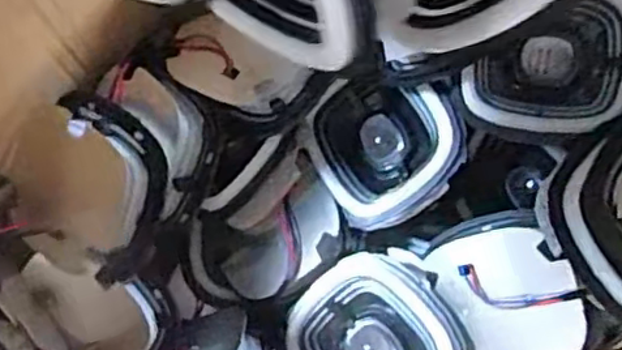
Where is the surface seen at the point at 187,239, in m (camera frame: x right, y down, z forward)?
(-0.110, 0.058, 0.688)

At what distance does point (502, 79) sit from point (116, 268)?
0.332m

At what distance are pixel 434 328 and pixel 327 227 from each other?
116 mm

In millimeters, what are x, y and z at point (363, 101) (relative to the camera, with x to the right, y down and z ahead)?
(44, -61, 643)

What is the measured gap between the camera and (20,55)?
562mm

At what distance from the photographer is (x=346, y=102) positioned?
0.647 metres

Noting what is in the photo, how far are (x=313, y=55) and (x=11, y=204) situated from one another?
1.299 ft

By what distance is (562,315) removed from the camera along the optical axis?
1.802 feet

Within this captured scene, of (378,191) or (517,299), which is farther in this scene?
(378,191)

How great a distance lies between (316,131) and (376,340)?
0.594 feet

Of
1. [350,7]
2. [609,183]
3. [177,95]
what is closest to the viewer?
[350,7]

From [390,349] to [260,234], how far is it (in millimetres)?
145

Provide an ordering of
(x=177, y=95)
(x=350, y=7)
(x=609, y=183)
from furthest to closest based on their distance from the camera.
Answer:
(x=177, y=95), (x=609, y=183), (x=350, y=7)

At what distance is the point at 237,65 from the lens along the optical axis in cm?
59.0

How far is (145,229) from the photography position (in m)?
0.576

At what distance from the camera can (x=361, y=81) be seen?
644mm

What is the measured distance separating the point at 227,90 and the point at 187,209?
0.098 meters

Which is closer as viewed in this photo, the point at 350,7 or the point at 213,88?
the point at 350,7

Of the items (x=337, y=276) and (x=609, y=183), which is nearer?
(x=609, y=183)

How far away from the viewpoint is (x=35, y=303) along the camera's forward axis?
0.597 m

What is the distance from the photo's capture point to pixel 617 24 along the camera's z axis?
574 mm

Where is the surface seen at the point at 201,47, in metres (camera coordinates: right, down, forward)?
(-0.084, -0.098, 0.605)

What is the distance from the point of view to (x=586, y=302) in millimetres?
549
